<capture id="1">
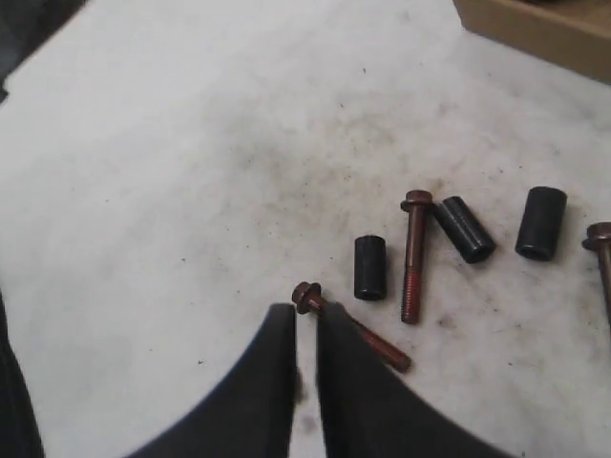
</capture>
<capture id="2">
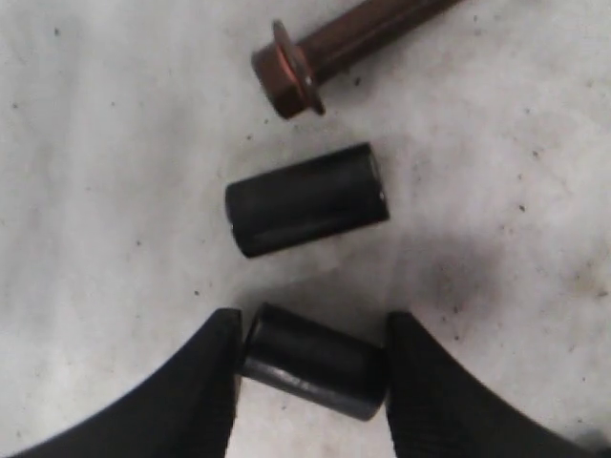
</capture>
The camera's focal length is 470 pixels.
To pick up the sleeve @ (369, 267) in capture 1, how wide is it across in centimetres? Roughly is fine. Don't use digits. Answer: two centimetres
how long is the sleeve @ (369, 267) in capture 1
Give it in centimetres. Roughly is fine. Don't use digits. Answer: four centimetres
